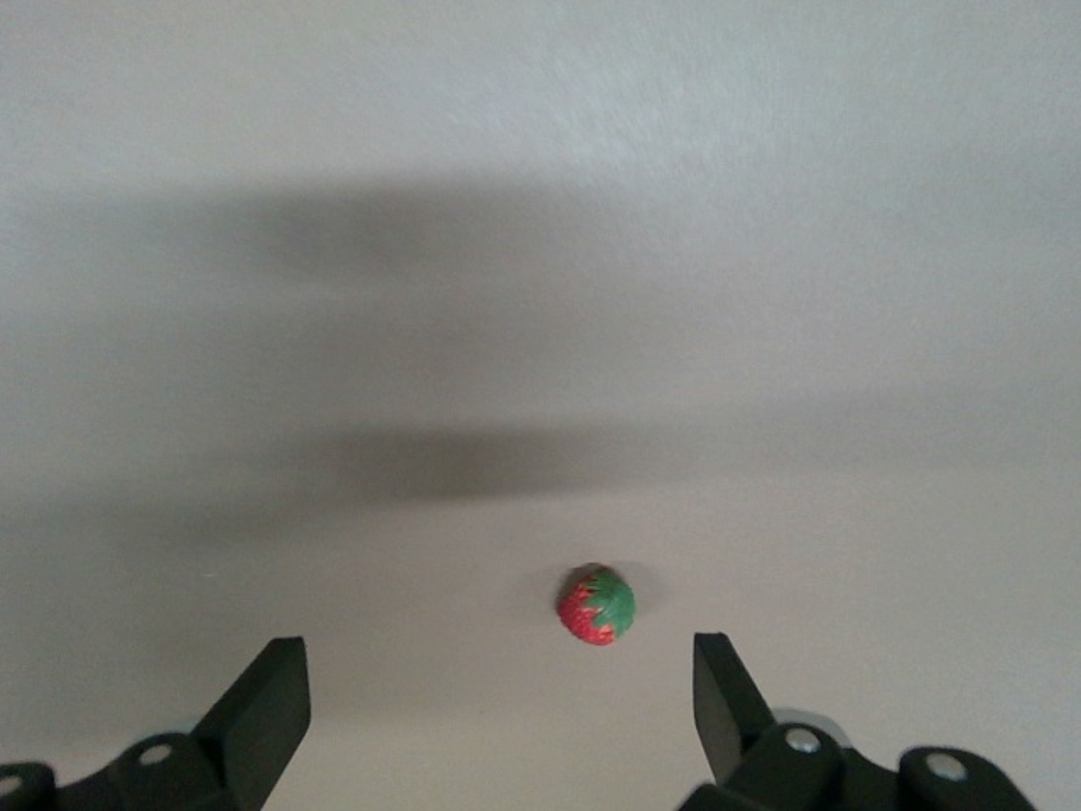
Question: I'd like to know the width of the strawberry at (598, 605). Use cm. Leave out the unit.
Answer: 3.2

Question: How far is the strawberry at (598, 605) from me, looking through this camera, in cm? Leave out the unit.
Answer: 29.6

